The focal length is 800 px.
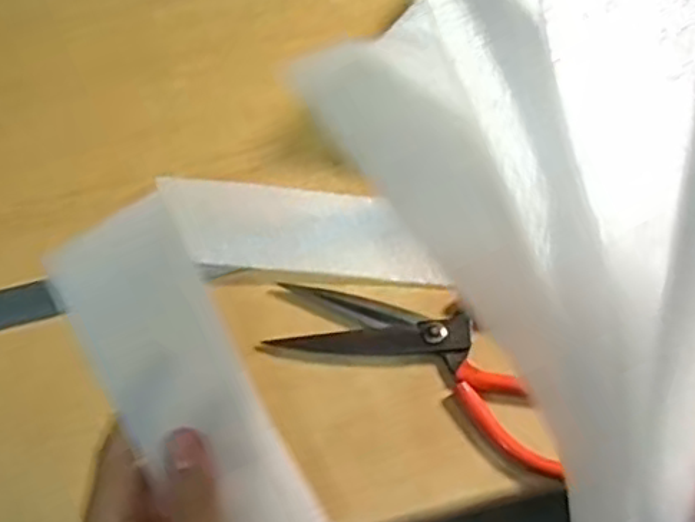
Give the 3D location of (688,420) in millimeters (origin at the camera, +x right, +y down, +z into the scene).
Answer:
(93, 44, 212)

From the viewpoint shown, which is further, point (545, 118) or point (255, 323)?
point (255, 323)

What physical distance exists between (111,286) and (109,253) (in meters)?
0.012

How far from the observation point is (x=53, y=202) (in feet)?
1.748

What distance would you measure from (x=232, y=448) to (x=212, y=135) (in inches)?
11.00

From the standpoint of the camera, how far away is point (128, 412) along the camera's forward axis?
30.1cm

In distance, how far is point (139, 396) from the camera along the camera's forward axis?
0.303 metres

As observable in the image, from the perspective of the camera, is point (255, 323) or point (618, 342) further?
point (255, 323)

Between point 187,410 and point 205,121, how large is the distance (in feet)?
0.950

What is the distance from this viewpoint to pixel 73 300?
0.293 meters

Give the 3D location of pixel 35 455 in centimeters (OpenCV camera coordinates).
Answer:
(-17.2, 10.8, 44.8)

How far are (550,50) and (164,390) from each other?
186 mm

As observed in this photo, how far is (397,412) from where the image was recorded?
1.423 feet

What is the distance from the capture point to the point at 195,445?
11.96 inches

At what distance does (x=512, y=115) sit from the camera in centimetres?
22.5

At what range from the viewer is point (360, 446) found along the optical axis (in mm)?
424

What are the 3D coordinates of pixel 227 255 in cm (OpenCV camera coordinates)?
(-7.0, -0.2, 47.5)

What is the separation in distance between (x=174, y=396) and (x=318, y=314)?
164mm

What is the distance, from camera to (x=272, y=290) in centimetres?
47.2

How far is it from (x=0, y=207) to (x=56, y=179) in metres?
0.038
